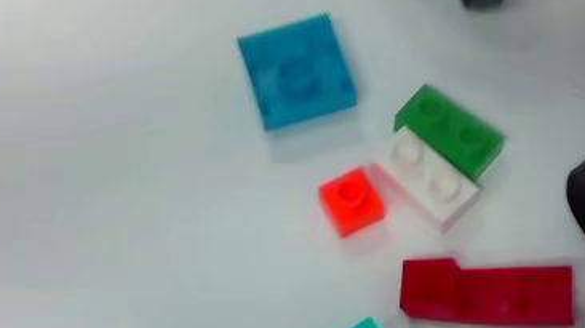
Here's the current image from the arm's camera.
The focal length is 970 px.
The blue block at (298, 69) — how wide is it in reality? A rough figure will do. Tell me briefly. Answer: The width of the blue block at (298, 69) is 3 cm.
Let me know the depth of the blue block at (298, 69). A rough figure will do. Tell me briefly. Answer: Seen from the camera, the blue block at (298, 69) lies at a depth of 31 cm.
